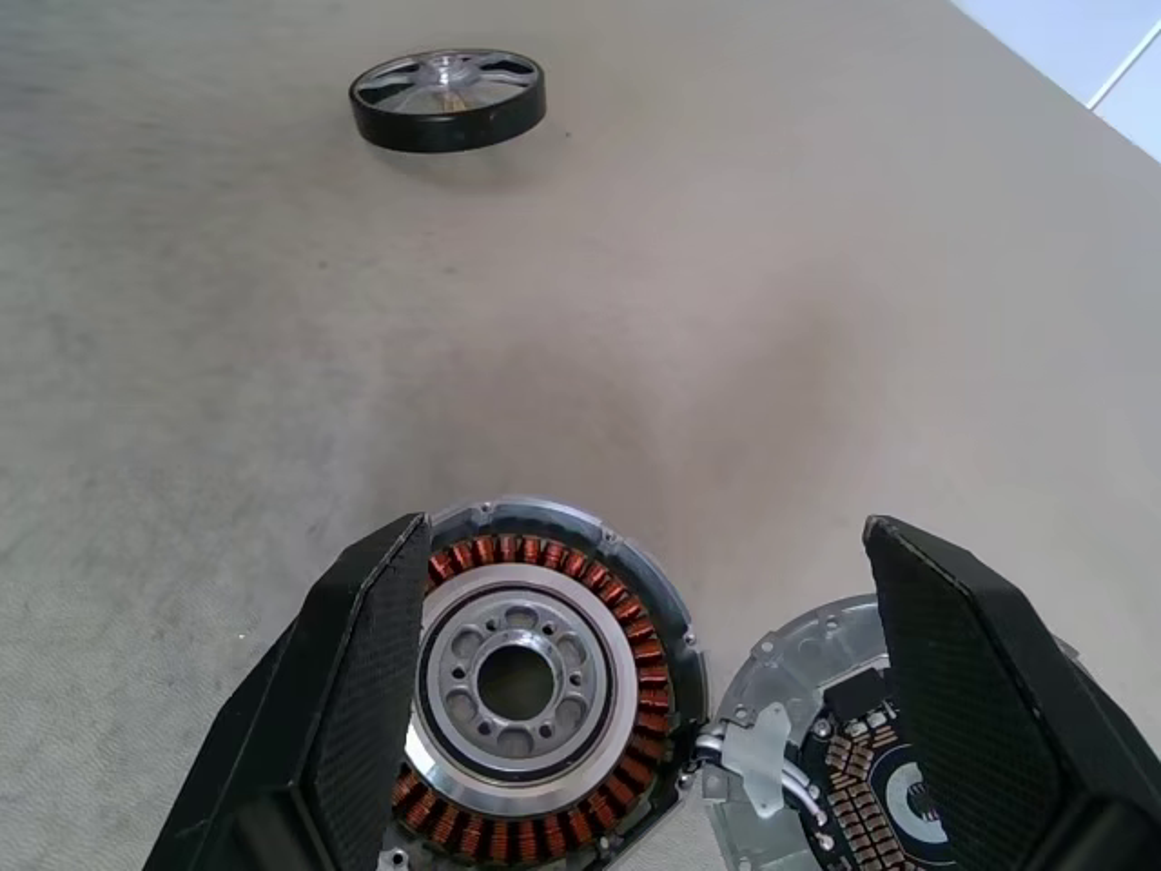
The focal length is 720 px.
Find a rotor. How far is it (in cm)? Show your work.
Pixel: (448, 100)
Edges: (351, 101), (545, 101)
Size in the image = 545 - 351 = 194 px
Physical size ≈ 7.9 cm
Depth = focal length × physical size / size in the image = 720 × 7.9 / 194 = 29.3 cm
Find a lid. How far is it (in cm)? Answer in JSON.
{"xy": [853, 764], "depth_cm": 15.1}
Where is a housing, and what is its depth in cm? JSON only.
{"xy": [528, 697], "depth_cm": 16.4}
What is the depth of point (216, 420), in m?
0.215
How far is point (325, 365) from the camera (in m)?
0.235
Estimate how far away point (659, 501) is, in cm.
22.9
